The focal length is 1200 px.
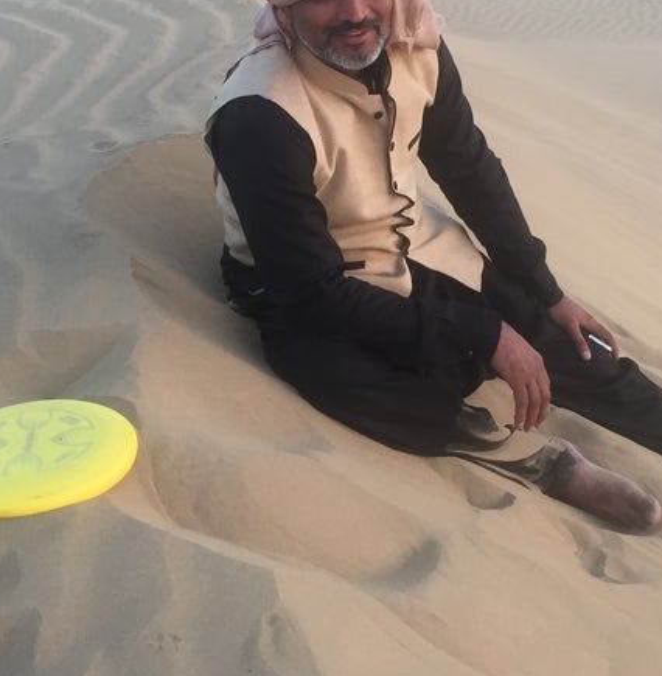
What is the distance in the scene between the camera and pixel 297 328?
2.68m

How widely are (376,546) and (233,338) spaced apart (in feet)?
2.70

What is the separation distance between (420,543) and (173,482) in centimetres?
47

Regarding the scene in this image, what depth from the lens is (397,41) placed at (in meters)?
2.68

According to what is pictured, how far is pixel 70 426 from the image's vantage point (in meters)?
2.27

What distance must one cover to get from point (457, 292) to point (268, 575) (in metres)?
1.26

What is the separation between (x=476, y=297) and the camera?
306cm

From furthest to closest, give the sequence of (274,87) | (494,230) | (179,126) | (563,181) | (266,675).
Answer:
(563,181), (179,126), (494,230), (274,87), (266,675)

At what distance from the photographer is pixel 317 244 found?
2.57m

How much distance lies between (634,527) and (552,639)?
66 centimetres

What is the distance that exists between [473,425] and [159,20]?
10.9ft

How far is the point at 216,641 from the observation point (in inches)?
71.5

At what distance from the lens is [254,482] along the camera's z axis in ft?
7.36

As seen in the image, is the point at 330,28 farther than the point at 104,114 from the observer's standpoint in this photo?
No

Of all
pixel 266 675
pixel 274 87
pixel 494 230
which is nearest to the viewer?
pixel 266 675

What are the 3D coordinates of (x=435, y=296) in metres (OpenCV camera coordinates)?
(0.26, -0.10, 2.96)

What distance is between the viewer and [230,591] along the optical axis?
1.91 metres

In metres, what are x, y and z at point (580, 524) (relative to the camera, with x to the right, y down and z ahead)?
(0.52, 0.39, 2.55)

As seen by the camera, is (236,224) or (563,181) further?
(563,181)

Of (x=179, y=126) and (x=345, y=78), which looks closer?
(x=345, y=78)

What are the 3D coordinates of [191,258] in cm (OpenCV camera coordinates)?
(-37, -21, 320)

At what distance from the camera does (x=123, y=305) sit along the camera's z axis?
9.17 feet

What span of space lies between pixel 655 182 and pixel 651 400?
2.77m
